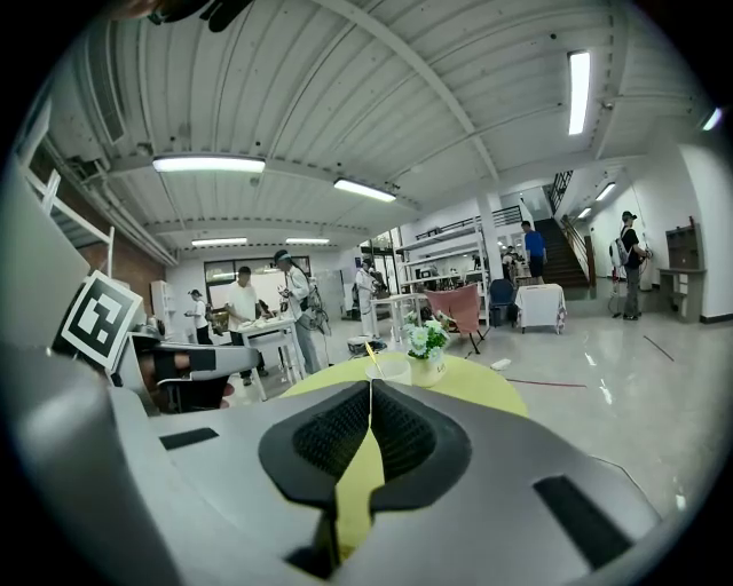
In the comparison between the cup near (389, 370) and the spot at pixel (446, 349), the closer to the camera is the cup near (389, 370).
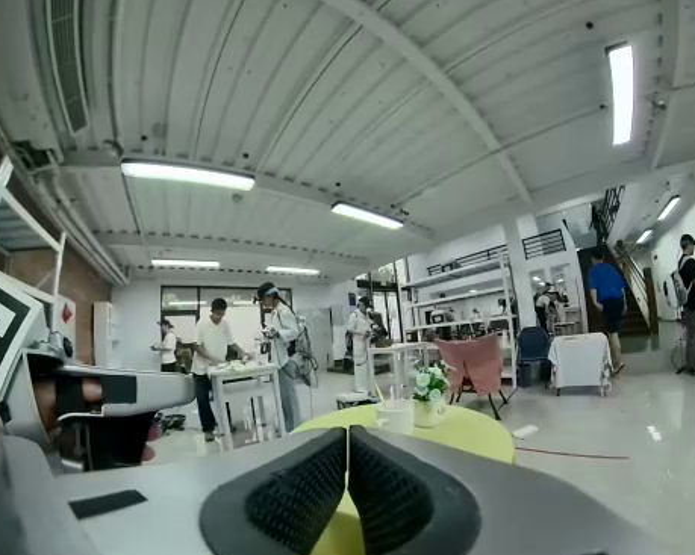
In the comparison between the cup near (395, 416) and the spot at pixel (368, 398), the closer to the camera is the cup near (395, 416).
